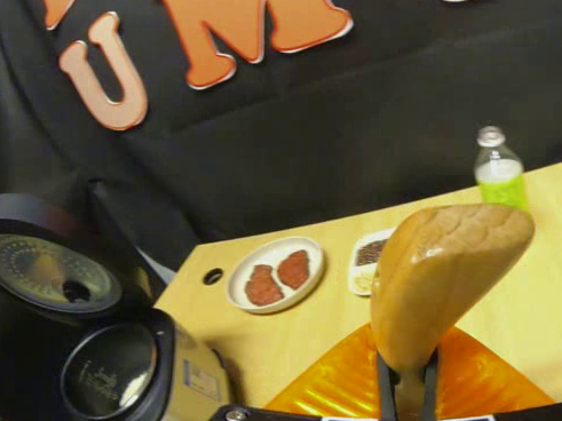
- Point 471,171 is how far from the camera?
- 637 mm from the camera.
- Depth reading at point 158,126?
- Around 820 mm.
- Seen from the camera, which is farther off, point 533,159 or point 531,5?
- That's point 533,159.
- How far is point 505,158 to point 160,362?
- Somewhere around 495 mm.
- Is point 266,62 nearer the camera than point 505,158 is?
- no
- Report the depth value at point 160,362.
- Depth: 377 mm.
